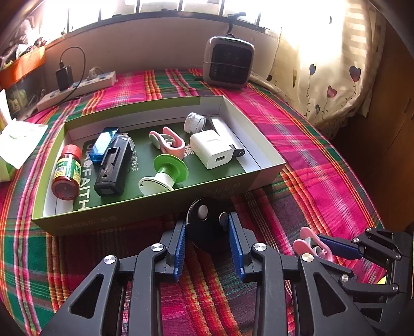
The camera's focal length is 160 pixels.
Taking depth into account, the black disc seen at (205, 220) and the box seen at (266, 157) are 4.1 in apart.
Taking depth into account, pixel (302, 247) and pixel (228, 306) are 3.2 in apart.
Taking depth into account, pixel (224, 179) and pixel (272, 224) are 2.8 in apart.
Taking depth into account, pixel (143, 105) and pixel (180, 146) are 3.4 in apart.
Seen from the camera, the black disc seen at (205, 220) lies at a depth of 4.3 in.
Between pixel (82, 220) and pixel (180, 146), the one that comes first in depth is pixel (82, 220).
